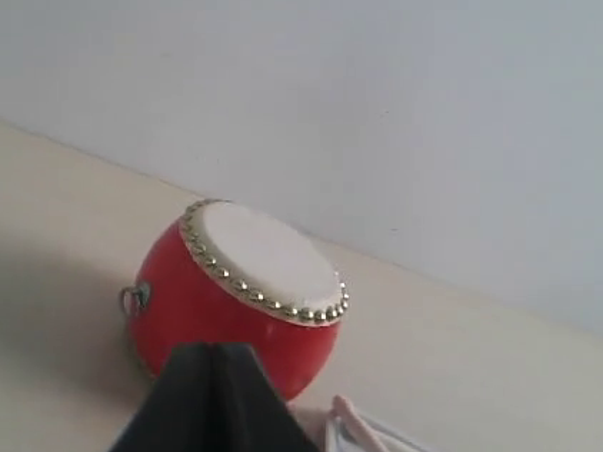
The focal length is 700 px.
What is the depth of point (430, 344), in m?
0.694
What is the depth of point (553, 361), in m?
0.801
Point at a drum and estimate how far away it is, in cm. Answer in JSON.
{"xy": [229, 273], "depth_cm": 41.5}
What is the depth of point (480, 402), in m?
0.642
